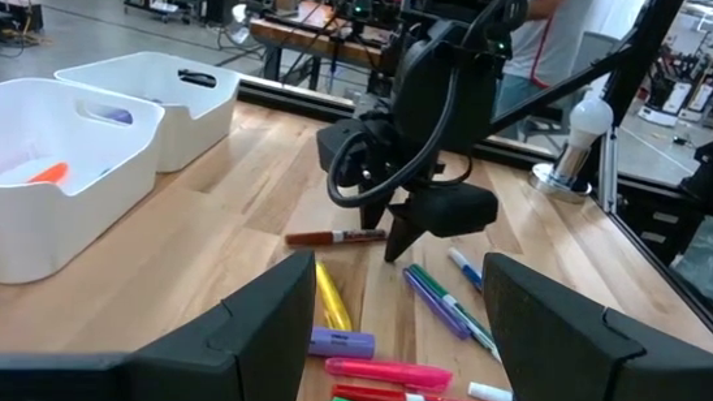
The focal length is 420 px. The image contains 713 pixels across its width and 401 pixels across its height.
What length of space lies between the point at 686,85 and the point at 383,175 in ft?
15.874

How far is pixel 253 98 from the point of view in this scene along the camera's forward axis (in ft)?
2.481

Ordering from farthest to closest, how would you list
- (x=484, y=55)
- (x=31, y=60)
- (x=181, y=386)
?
1. (x=31, y=60)
2. (x=484, y=55)
3. (x=181, y=386)

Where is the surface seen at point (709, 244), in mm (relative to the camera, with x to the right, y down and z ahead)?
(1934, 239, 2220)

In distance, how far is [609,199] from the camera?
66.1cm

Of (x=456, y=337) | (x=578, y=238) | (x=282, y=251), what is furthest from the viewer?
(x=578, y=238)

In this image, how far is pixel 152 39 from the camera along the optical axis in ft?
14.383

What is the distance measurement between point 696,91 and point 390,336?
193.44 inches

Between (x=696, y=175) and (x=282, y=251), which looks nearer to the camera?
(x=282, y=251)

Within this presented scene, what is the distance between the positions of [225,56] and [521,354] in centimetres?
452.4

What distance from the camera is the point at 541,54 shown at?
1776mm

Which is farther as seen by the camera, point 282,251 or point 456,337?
point 282,251

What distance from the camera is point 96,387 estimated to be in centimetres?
3.5

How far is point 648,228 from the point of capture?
29.82 inches

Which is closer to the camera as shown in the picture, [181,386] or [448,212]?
[181,386]

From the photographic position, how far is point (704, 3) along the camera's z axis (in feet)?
11.949

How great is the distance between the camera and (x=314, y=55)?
1.720 m

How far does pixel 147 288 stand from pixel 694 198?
0.886 m

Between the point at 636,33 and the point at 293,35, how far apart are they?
132.2 centimetres

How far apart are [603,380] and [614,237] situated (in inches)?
23.84

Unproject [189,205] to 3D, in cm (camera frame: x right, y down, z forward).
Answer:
(-16.8, 0.5, 42.7)

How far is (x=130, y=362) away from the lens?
34 millimetres

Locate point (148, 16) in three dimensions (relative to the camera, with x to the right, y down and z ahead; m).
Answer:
(-2.488, -2.209, 5.089)
